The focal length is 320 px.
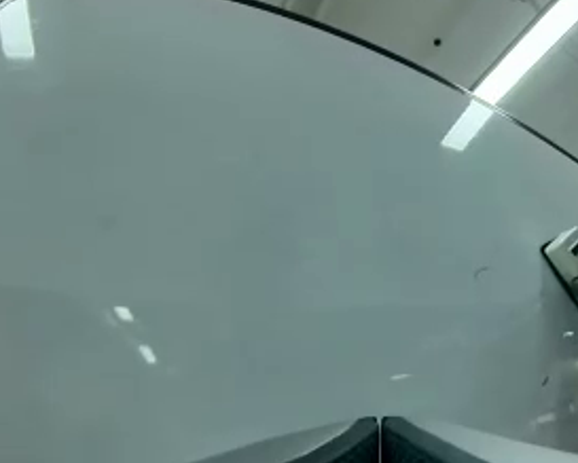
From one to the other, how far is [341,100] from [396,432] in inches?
12.00

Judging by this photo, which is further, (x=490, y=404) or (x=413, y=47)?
(x=413, y=47)

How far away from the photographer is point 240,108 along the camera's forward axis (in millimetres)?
260

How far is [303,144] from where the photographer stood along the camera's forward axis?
0.257 metres

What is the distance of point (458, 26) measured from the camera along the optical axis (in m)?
2.001

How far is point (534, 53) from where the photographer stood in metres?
1.322

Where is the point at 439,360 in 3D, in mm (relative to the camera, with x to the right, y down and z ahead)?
(95, 84, 179)

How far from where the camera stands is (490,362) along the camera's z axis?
0.614 feet

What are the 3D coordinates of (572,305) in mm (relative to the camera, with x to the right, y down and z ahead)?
(308, 77, 256)

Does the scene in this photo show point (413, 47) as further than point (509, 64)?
Yes

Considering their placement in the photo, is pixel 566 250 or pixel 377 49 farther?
pixel 377 49

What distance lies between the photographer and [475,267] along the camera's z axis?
23.8 centimetres

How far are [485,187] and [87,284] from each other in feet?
1.220

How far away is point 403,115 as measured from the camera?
0.343 metres

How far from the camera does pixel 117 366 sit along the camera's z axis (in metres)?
0.138

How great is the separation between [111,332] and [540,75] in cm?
346.7

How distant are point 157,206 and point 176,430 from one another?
121 millimetres

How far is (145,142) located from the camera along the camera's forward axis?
0.214 meters

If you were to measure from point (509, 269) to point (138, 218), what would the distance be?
0.991 feet

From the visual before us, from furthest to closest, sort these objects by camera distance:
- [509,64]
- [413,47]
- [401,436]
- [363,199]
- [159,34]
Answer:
[413,47]
[509,64]
[159,34]
[363,199]
[401,436]

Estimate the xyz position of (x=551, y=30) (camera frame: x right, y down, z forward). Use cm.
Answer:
(129.7, -113.6, 119.6)

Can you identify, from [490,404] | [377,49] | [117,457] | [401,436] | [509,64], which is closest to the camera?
[401,436]
